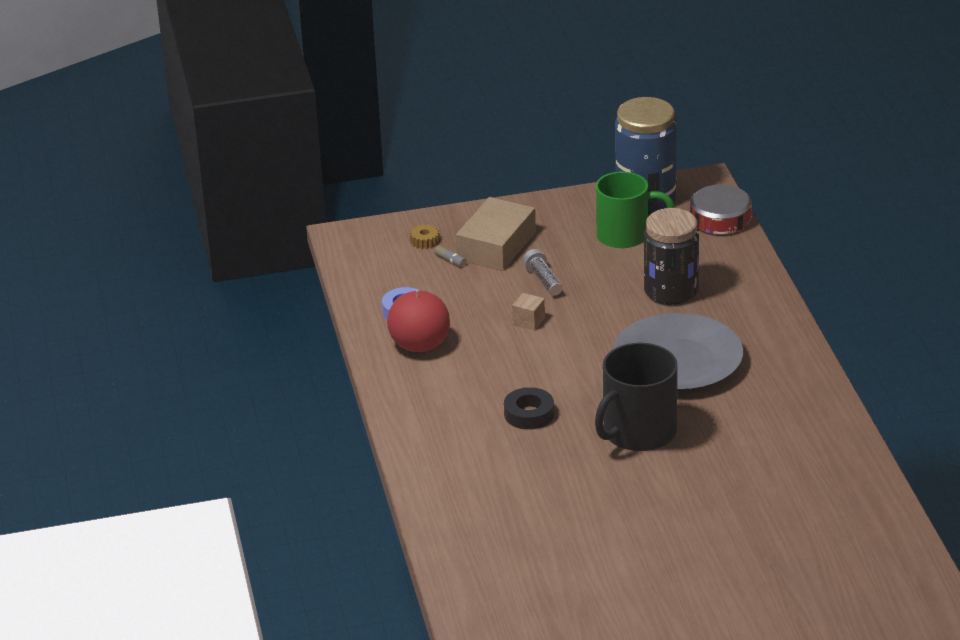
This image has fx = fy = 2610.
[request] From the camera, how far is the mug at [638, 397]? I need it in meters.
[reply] 3.17
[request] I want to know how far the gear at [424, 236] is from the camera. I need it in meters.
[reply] 3.61
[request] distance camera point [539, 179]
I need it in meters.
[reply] 5.45
